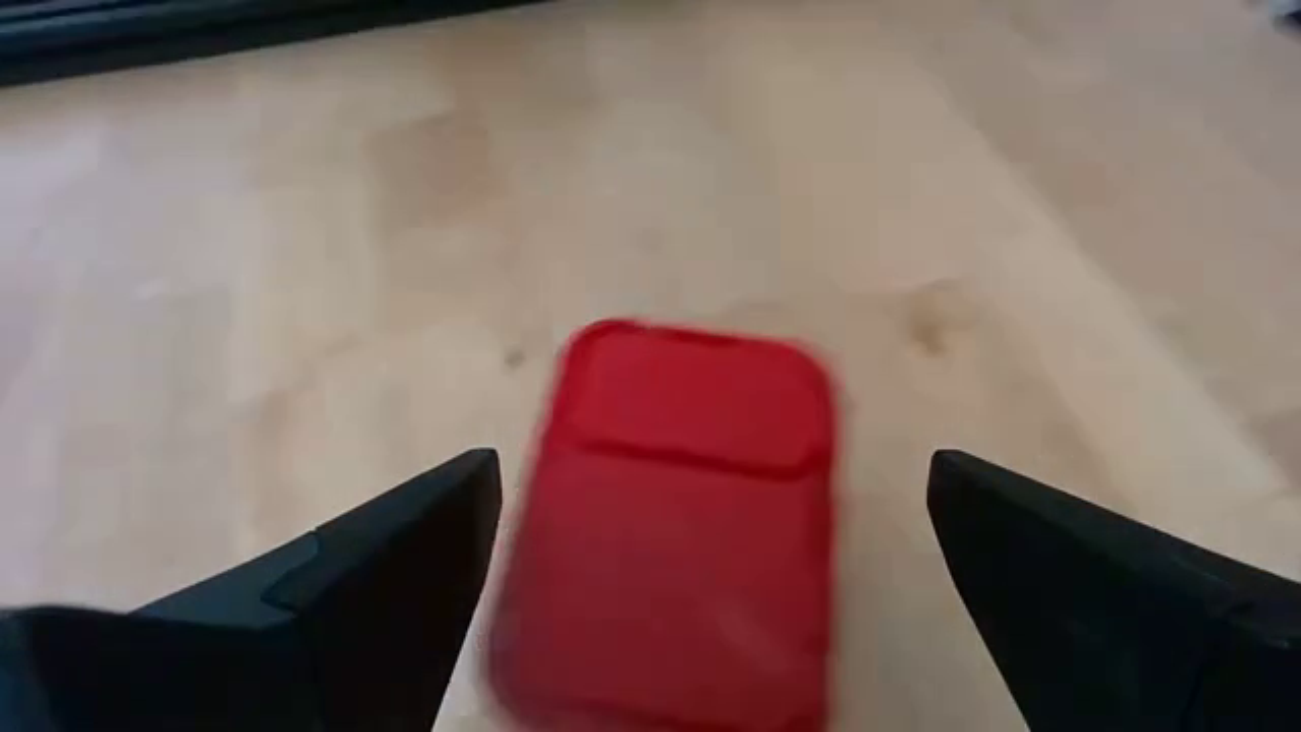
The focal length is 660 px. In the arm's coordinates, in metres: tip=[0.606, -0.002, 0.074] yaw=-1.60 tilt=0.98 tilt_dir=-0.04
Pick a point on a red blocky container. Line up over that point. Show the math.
Red blocky container: at (661, 623)
Where the gripper would land: (716, 486)
Offset right in the image ~ -0.010 m
Offset up in the image ~ -0.025 m
Image right, in the arm's axes = (cos(yaw), sin(yaw)) = (cos(-1.60), sin(-1.60)) = (-0.029, -1.000)
Image up, in the arm's axes = (-sin(yaw), cos(yaw)) = (1.000, -0.029)
Move = offset right * image right + offset up * image up = -0.010 * (-0.029, -1.000) + (-0.025) * (1.000, -0.029) = (-0.025, 0.011) m
Goal = tip + move = (0.606, -0.002) + (-0.025, 0.011) = (0.581, 0.009) m
Distance to move = sqrt((-0.025)**2 + 0.011**2) = 0.027 m
Already lined up (within 0.02 m)? 0.027 >= 0.02, so no
